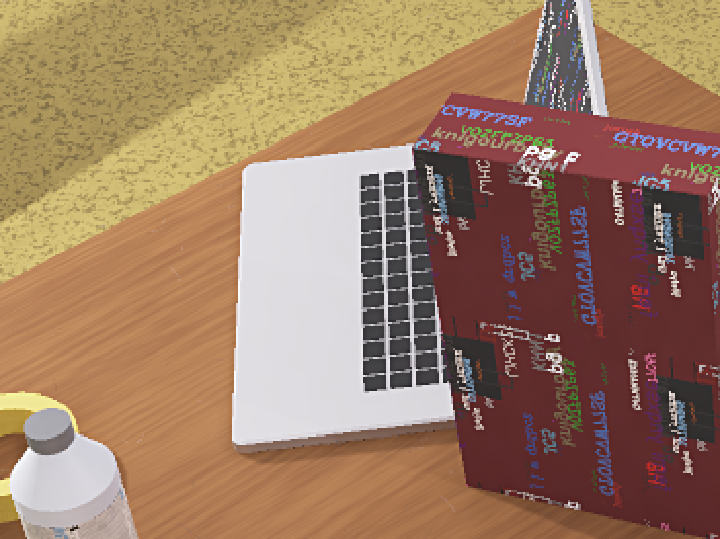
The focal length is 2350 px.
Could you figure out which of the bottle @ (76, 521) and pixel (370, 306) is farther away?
pixel (370, 306)
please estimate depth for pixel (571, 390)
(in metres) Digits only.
1.50
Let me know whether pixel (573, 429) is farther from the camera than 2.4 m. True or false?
false
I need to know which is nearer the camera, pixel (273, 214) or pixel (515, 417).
pixel (515, 417)
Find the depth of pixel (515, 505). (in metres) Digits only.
1.58
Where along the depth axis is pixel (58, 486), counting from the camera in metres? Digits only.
1.49
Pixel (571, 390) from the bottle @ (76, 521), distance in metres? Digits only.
0.33
